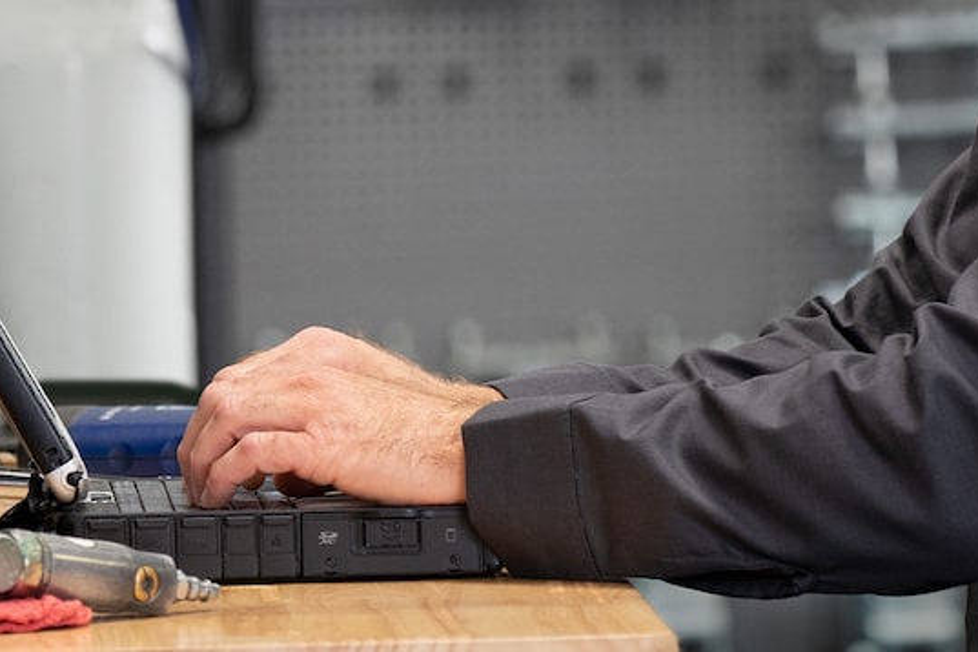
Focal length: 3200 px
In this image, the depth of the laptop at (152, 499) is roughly 1.7 meters.
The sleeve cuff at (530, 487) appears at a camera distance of 1.7 meters.
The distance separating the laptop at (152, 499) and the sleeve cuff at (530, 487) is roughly 0.2 meters.
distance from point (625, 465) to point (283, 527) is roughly 0.2 meters
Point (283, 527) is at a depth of 1.6 meters.
